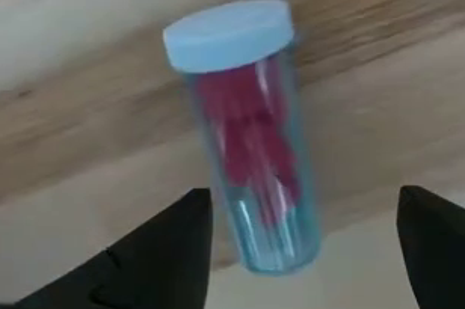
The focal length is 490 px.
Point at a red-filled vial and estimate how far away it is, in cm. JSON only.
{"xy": [252, 136], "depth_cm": 11.0}
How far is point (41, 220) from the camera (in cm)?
14.0
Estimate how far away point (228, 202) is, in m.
0.119
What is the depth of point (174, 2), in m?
0.114
